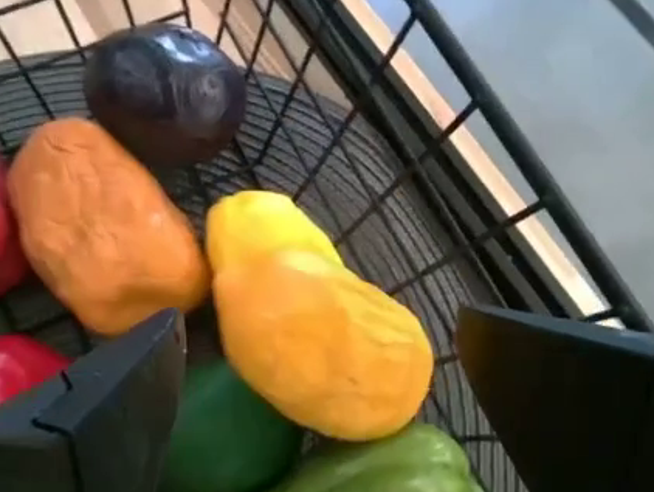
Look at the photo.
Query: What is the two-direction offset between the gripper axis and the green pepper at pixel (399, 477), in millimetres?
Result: right by 25 mm, down by 61 mm
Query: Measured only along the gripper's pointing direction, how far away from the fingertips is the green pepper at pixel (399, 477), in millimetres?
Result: 18 mm
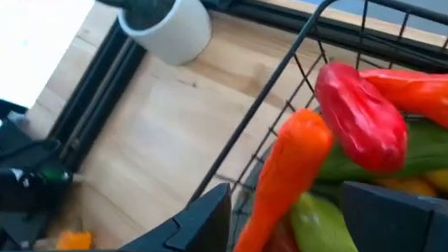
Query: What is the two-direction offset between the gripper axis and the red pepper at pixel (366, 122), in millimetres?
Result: right by 50 mm, up by 14 mm
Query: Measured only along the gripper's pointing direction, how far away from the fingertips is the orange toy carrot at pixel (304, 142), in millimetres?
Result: 40 mm
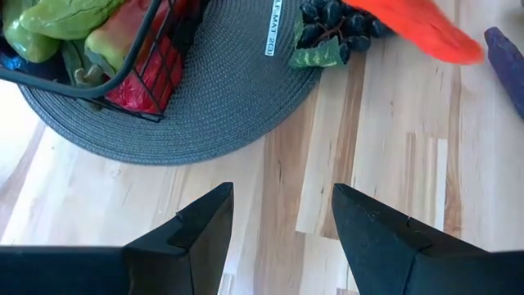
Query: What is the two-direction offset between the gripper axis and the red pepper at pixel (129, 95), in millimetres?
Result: left by 125 mm, up by 22 mm
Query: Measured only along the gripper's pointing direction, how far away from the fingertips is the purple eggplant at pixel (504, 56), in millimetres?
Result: 171 mm
